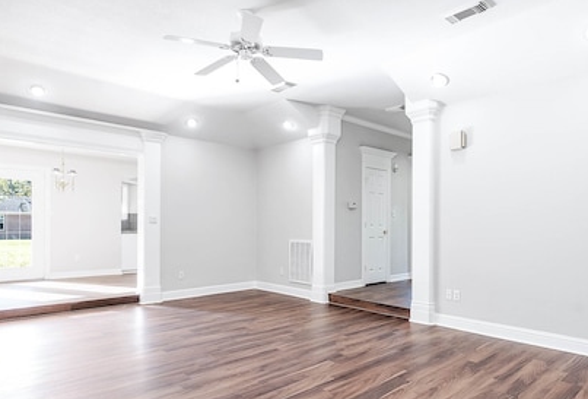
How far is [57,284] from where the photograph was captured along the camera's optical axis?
25.2 feet

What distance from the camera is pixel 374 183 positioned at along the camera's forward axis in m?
7.21

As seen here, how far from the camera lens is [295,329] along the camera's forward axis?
14.9ft

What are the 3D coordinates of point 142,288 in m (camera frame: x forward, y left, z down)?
(6.13, 2.24, 1.34)

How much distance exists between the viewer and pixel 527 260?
4.03m

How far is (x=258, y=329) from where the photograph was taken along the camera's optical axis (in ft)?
14.9

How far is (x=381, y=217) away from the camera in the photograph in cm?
731

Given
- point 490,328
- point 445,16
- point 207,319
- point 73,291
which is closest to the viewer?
point 445,16

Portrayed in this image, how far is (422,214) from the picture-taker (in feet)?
15.8

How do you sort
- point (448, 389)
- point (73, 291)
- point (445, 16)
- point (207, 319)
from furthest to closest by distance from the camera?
point (73, 291)
point (207, 319)
point (445, 16)
point (448, 389)

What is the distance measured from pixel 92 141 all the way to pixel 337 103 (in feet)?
11.3

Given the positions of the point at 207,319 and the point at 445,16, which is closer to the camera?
the point at 445,16

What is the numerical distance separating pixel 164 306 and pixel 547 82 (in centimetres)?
546

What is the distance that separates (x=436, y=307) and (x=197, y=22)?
3.85m

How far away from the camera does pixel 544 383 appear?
292 centimetres

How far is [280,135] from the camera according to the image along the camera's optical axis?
6878 millimetres

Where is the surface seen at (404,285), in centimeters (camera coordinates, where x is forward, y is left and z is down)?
(693, -192, 150)

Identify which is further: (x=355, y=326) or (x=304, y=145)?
(x=304, y=145)

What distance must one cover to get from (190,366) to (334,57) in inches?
126

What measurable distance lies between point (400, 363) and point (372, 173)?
14.0 feet

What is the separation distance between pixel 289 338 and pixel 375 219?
11.5ft

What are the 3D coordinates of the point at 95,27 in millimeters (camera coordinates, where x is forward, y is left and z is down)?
(3620, 1641, -1416)

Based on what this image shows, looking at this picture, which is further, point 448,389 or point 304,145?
point 304,145
